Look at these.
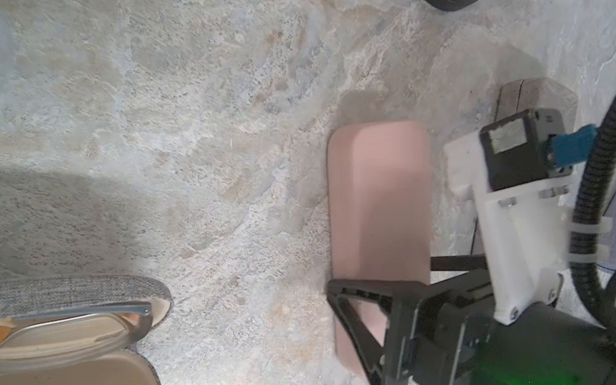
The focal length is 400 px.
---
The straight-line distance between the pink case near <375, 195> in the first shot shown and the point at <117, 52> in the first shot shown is 15.7 cm.
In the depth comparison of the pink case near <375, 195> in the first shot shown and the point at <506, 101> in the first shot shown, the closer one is the pink case near <375, 195> in the first shot shown.
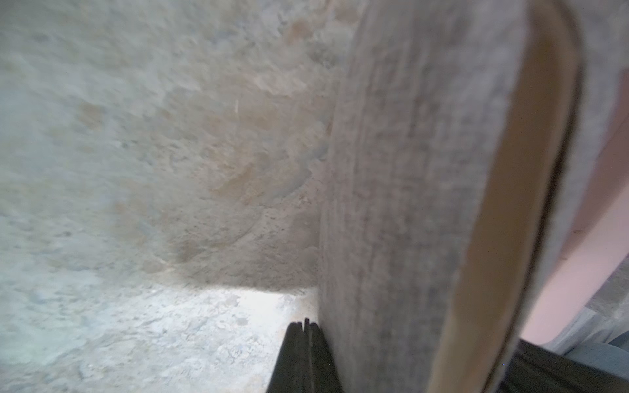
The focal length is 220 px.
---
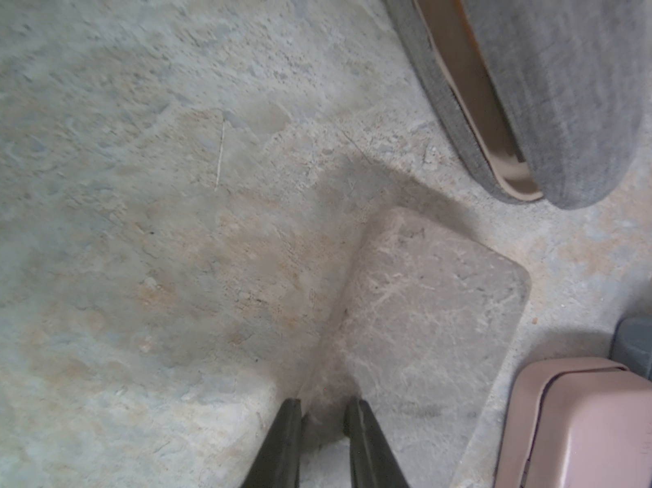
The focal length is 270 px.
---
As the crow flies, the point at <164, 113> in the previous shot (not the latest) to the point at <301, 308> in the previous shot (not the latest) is 9.5 cm.
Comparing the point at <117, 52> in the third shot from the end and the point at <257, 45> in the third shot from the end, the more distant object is the point at <257, 45> in the third shot from the end.
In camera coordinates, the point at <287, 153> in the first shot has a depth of 24.5 cm.
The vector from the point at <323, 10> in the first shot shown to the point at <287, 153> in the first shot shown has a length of 8.4 cm.
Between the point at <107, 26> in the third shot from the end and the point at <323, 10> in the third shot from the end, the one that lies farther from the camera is the point at <323, 10> in the third shot from the end.
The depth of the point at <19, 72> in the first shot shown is 16.4 cm.
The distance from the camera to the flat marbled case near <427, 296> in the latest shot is 9.2 cm.
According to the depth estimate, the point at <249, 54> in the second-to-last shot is 6.7 cm from the camera.
